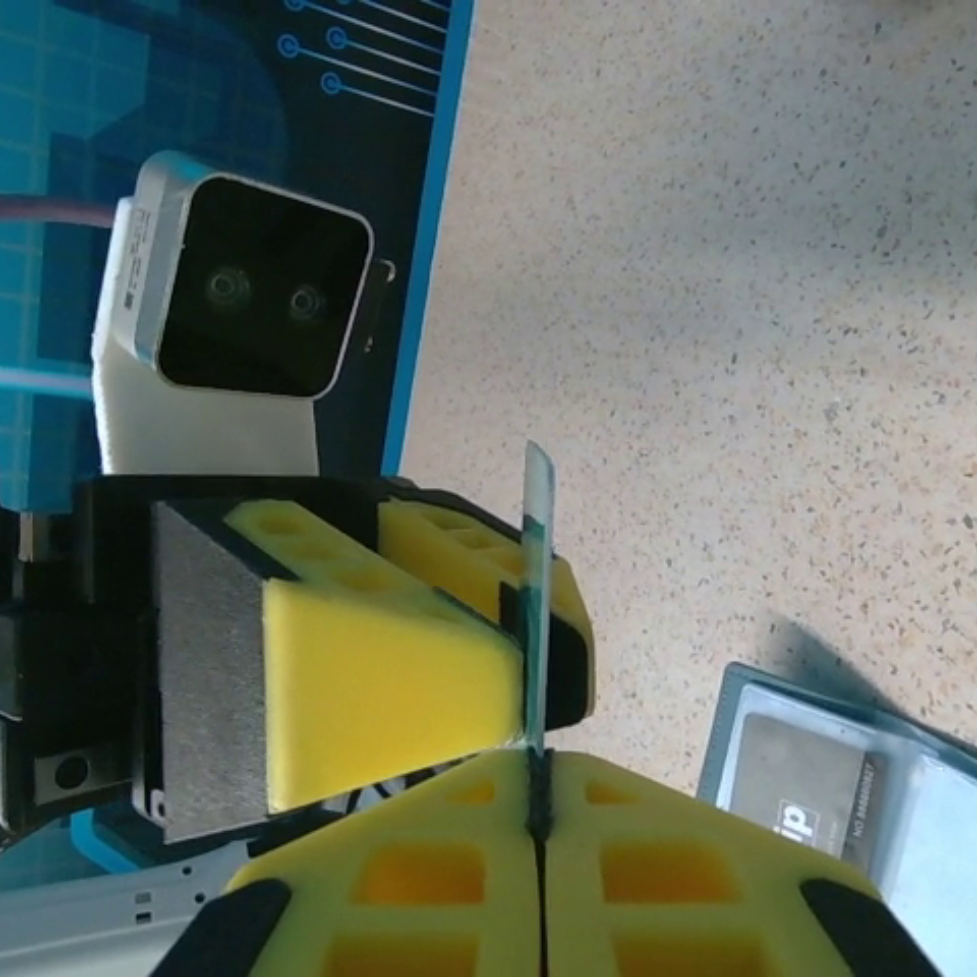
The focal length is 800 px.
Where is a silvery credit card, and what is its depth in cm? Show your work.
Location: (805, 784)
Edges: (737, 762), (878, 815)
Span in the image = √((878 − 737)² + (815 − 762)²) = 151 px
Real span ≈ 5.6 cm
Distance = focal length × real span / span in the image = 800 × 5.6 / 151 = 29.7 cm
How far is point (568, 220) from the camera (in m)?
0.506
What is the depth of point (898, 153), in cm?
30.3
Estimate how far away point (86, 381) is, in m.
0.665
